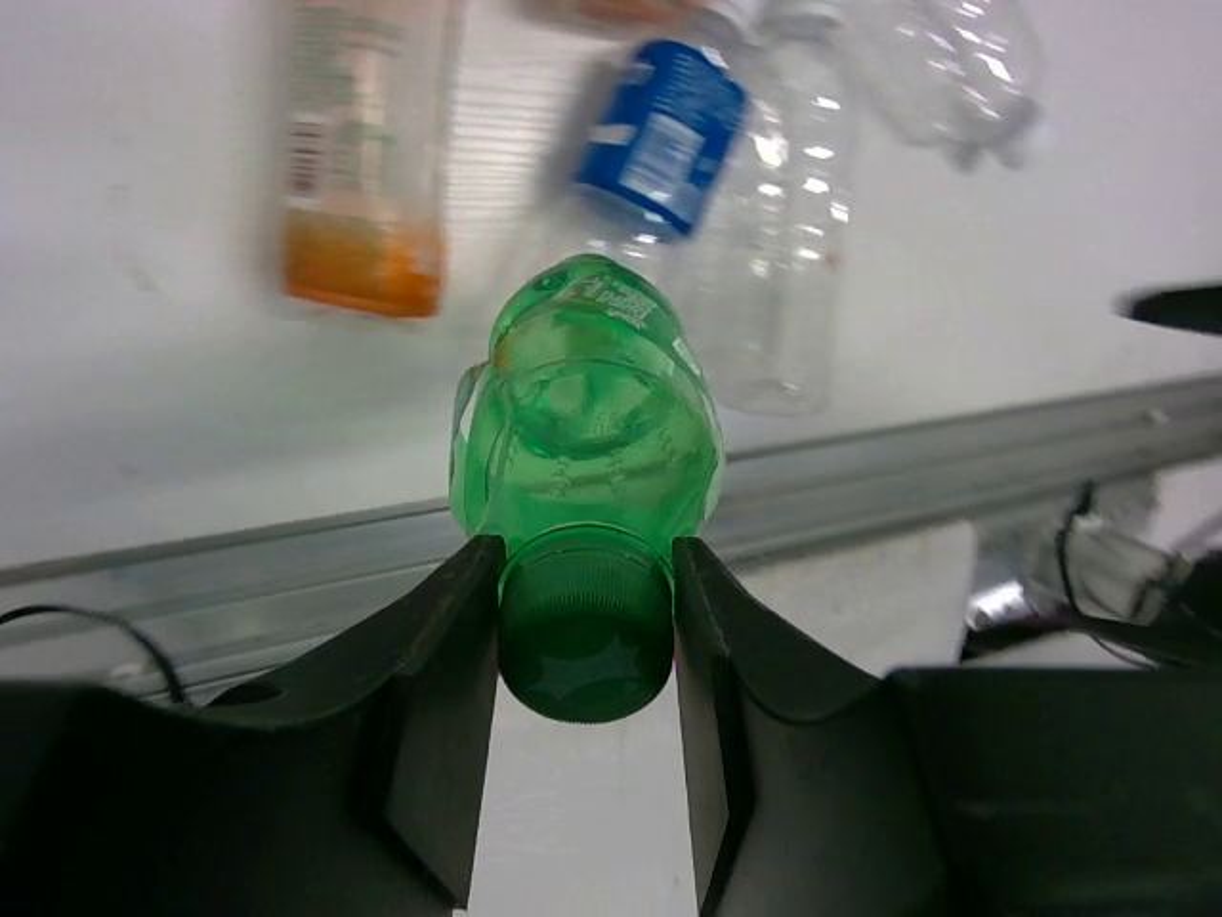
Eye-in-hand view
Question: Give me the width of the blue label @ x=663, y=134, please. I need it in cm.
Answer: 5 cm

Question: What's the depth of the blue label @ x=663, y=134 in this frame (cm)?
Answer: 31 cm

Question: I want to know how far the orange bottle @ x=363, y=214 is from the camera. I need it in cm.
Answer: 27 cm

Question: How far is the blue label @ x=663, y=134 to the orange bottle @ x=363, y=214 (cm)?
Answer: 13 cm

